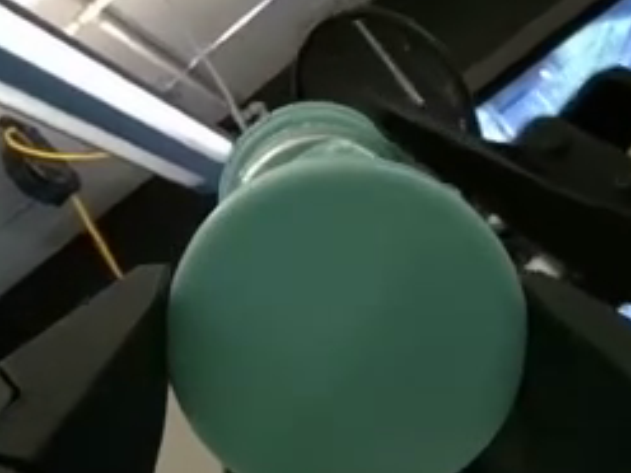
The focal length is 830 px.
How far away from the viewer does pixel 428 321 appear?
101mm

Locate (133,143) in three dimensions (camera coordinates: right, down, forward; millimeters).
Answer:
(-357, -182, 1585)

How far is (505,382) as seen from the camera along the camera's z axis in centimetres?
10.3

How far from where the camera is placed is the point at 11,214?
2.738 m

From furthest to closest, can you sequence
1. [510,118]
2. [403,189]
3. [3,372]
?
1. [510,118]
2. [403,189]
3. [3,372]

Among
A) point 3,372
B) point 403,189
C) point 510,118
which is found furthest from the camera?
point 510,118

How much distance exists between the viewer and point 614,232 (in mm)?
192

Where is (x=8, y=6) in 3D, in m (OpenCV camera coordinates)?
(-0.487, -0.365, 1.249)

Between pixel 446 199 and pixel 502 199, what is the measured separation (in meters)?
0.090

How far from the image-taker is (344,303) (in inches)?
3.98

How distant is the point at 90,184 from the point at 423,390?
2798mm

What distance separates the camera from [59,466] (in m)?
0.066

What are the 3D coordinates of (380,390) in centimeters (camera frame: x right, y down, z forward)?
(0.8, 1.9, 10.3)

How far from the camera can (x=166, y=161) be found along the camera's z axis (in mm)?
1685

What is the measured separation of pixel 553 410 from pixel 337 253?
30 millimetres

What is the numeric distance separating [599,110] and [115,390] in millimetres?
197

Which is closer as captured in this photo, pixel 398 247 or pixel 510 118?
pixel 398 247

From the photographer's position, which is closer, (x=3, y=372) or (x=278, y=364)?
(x=3, y=372)

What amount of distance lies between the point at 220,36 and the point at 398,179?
2.573 m

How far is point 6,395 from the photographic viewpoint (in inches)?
2.72

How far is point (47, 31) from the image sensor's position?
1320 mm

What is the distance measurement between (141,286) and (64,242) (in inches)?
121.19
